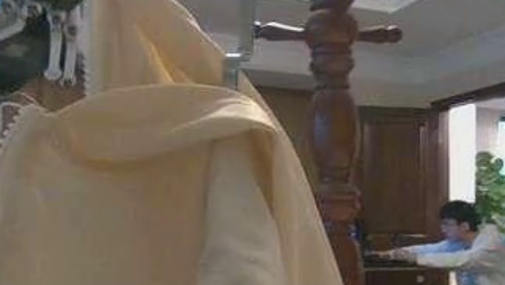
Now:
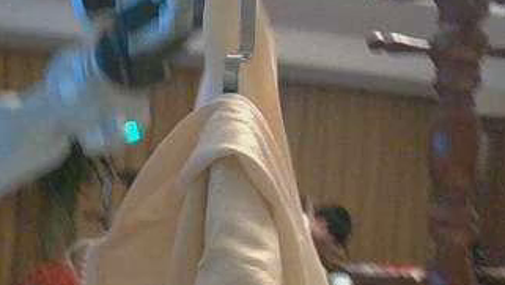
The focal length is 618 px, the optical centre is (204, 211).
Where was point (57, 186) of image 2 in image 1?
out of view
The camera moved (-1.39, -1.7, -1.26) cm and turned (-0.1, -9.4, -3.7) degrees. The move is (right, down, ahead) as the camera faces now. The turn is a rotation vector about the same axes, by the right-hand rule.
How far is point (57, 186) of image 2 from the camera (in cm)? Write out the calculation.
Match in image 1: out of view, so can't triangulate
Depth ≈ 457.0 cm
